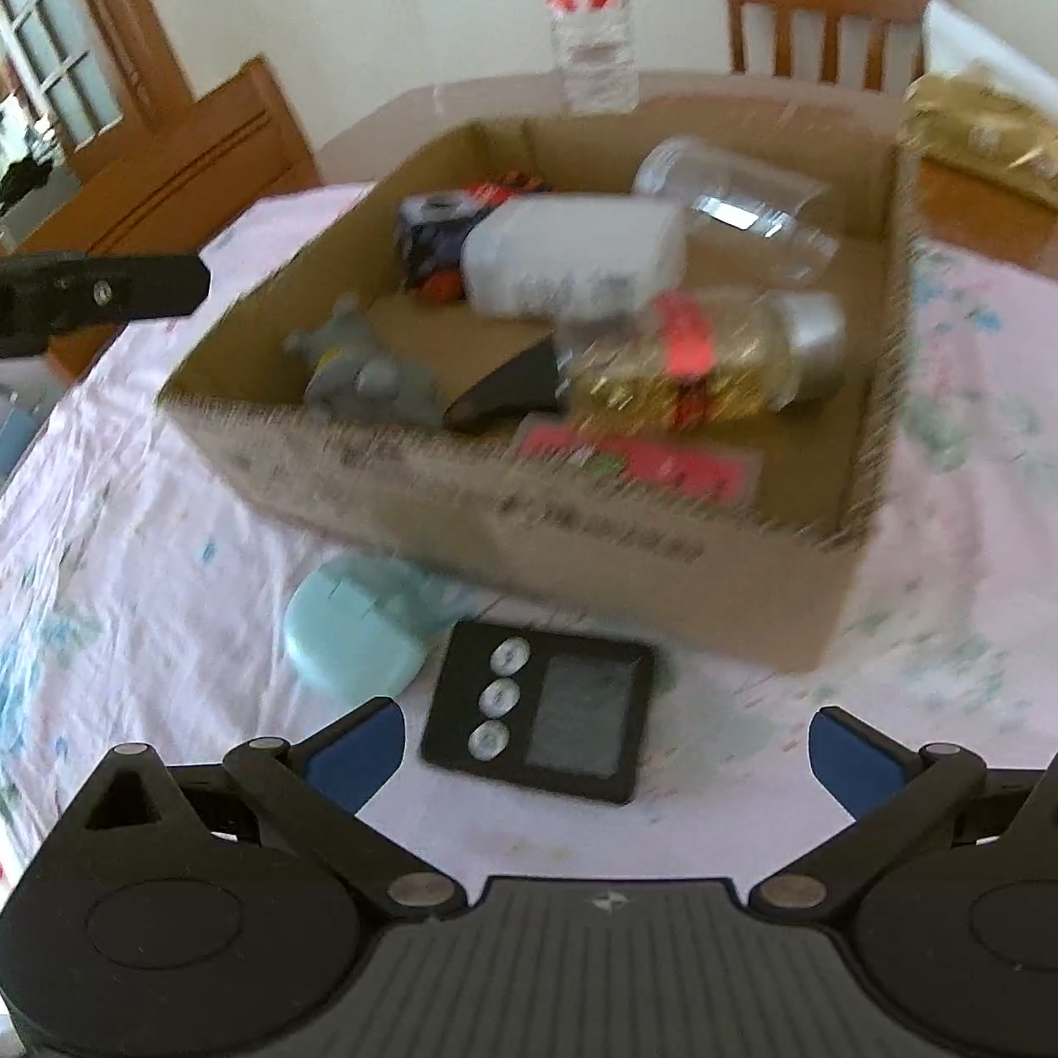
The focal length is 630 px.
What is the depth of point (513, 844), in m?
0.175
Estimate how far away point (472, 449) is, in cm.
14.4
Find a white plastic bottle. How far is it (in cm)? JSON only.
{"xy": [604, 52], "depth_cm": 37.0}
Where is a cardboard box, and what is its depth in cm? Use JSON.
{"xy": [754, 586], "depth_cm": 14.5}
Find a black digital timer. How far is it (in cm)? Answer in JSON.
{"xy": [529, 708], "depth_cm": 18.8}
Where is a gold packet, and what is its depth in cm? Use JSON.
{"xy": [956, 120], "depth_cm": 31.1}
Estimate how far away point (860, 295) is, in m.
0.255
